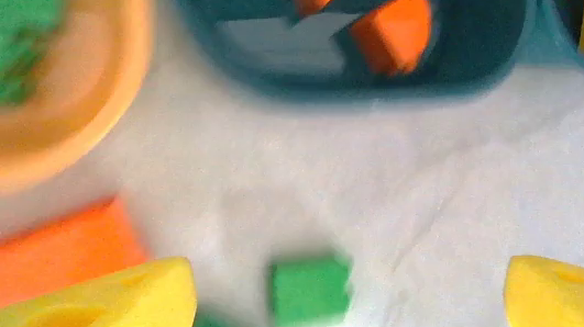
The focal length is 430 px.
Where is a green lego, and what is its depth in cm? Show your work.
Pixel: (309, 288)
Endpoints: (270, 296), (347, 287)
Size in pixels = √((347 − 270)² + (296 − 287)²) = 78 px
Physical size ≈ 4.0 cm
Depth = focal length × physical size ÷ size in pixels = 430 × 4.0 ÷ 78 = 22.1 cm
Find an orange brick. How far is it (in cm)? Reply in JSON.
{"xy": [91, 244], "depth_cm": 16.6}
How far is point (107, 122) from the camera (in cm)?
13.9
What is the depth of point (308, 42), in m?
0.229
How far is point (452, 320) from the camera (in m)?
0.269
